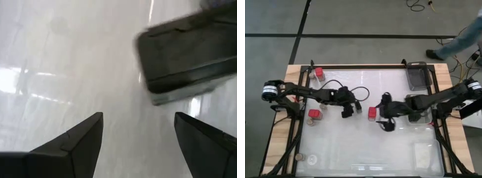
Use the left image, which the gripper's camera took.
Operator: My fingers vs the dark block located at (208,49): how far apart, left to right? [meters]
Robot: right by 0.02 metres
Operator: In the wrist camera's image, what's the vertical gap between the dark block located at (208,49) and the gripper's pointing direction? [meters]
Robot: up by 0.05 metres
